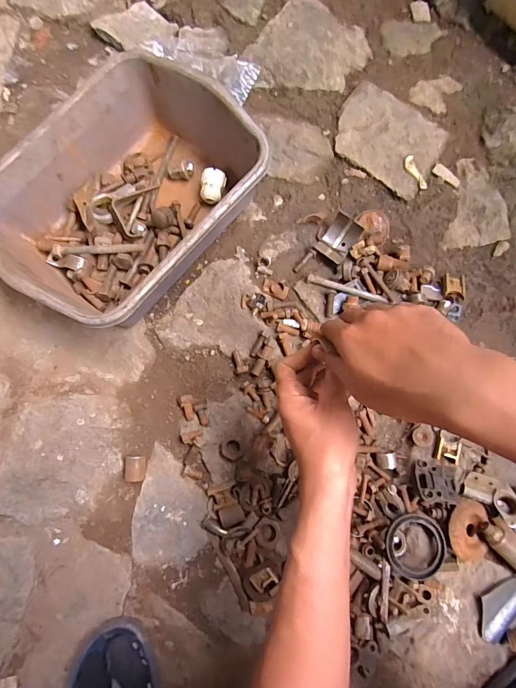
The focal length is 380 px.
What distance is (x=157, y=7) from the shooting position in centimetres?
66.1

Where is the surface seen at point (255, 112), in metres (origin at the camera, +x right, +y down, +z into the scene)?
(-0.004, -0.382, 0.627)

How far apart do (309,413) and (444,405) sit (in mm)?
126

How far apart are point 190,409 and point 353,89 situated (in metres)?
0.573

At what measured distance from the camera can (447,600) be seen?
462mm

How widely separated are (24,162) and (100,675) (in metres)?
0.615

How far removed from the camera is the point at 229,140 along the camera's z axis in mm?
513

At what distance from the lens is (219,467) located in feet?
1.638

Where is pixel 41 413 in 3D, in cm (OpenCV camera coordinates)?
(-29.3, 9.5, 51.6)

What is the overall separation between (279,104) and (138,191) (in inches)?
11.04

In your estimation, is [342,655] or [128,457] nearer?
[342,655]

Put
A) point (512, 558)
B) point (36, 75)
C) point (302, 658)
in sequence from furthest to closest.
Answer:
point (36, 75) → point (512, 558) → point (302, 658)

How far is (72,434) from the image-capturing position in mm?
500

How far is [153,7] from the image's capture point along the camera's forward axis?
0.659m

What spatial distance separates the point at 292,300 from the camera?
1.804 feet

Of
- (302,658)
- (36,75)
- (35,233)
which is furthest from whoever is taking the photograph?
(36,75)

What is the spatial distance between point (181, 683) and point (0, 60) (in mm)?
958

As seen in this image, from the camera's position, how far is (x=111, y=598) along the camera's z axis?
468mm

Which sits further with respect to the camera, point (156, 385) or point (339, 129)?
point (339, 129)

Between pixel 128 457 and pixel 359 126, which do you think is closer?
pixel 128 457

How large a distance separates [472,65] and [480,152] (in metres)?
0.163

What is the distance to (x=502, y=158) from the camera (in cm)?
58.5

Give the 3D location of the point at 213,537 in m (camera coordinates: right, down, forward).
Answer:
(-0.056, 0.247, 0.486)
